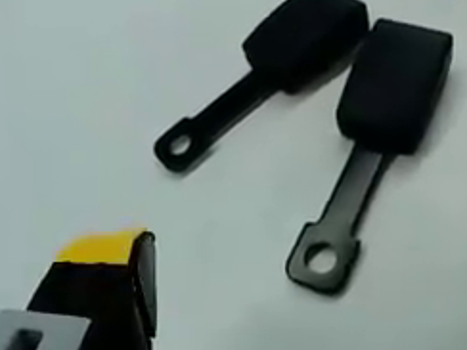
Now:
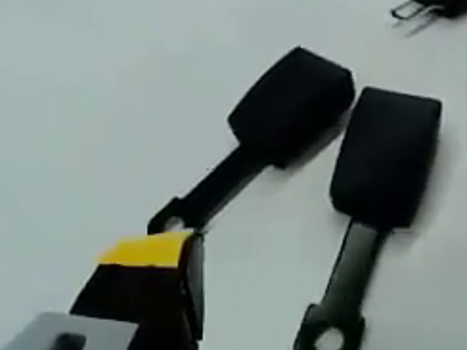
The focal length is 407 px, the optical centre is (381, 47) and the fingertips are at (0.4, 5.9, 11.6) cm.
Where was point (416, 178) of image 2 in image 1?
[423, 108]
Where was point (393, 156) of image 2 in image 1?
[401, 81]
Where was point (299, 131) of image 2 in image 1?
[310, 60]
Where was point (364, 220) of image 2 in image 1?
[368, 146]
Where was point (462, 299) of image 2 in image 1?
[462, 229]
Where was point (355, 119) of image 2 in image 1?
[366, 46]
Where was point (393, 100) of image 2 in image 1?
[405, 32]
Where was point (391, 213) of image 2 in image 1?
[396, 140]
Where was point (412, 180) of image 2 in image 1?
[419, 109]
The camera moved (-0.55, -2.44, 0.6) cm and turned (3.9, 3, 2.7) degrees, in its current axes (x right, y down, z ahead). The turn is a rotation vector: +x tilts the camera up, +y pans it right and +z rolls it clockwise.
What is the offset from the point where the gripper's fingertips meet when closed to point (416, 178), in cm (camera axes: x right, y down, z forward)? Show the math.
Match in image 1: (423, 108)
Lens distortion: too large to triangulate
Depth ≈ 19.8 cm
Right of the camera ≈ 1.8 cm
Down from the camera ≈ 6.6 cm
From the fingertips = (right, down, depth) - fingertips = (1.8, 6.6, 19.8) - (0.4, 5.9, 11.6) = (1.4, 0.7, 8.2) cm
Would closing now pinch that exact spot? no
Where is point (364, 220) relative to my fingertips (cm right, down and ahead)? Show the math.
Match in image 1: (368, 146)
Lens distortion: too large to triangulate
Depth ≈ 19.2 cm
Right of the camera ≈ -0.8 cm
Down from the camera ≈ 8.7 cm
From the fingertips = (right, down, depth) - fingertips = (-0.8, 8.7, 19.2) - (0.4, 5.9, 11.6) = (-1.2, 2.8, 7.6) cm
Would closing now pinch that exact spot? no
